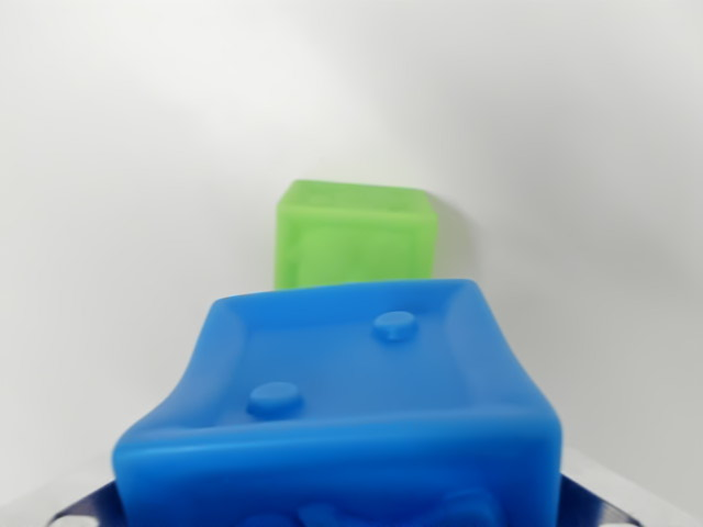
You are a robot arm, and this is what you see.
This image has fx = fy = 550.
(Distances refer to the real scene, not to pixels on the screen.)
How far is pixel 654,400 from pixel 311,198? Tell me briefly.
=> Just about 18.5 centimetres.
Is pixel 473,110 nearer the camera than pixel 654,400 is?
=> yes
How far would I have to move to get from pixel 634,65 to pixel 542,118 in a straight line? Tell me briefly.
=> About 3.9 centimetres.
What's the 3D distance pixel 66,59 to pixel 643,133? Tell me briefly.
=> Close to 22.8 centimetres.
